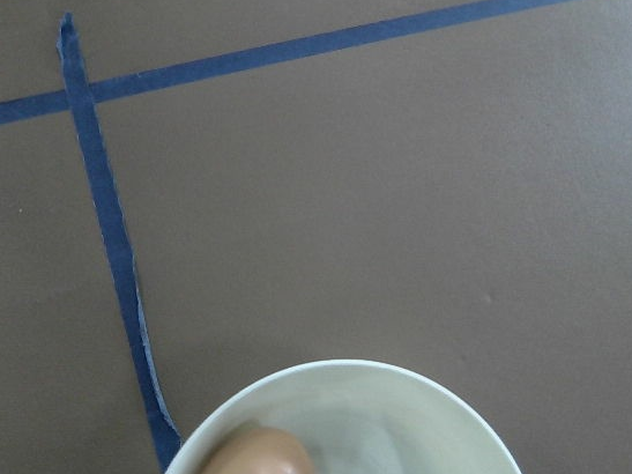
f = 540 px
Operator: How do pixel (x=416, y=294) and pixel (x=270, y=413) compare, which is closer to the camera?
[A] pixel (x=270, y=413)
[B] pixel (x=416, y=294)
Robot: A
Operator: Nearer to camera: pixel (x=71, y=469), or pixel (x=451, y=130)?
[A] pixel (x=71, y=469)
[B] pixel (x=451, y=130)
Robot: A
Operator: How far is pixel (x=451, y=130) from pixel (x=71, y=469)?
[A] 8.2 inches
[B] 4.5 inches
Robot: A
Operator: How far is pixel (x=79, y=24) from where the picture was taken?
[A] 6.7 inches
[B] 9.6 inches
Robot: B
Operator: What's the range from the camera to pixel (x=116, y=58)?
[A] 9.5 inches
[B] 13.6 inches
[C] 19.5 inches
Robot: A
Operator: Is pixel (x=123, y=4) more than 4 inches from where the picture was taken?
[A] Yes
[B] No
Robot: A
